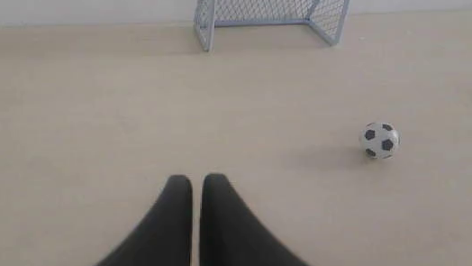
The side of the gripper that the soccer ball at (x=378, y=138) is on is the right.
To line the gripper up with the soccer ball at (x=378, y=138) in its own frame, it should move 17 cm right and 10 cm down.
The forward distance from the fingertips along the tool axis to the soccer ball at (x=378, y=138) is 29 cm.
